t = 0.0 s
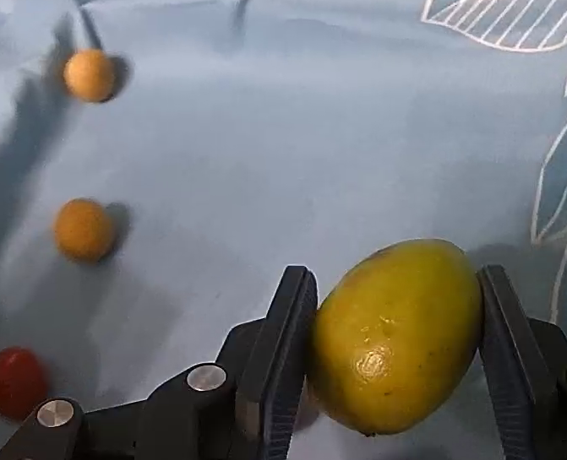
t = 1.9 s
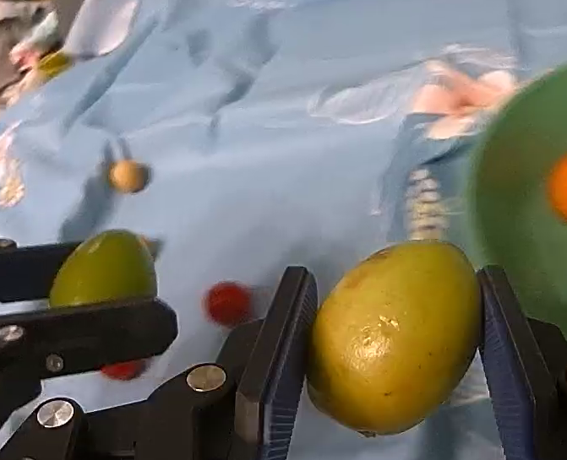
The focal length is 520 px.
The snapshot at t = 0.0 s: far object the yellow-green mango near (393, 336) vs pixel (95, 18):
Pixel (95, 18)
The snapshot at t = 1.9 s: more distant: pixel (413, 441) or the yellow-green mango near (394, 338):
Pixel (413, 441)
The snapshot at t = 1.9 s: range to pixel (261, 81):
0.467 m
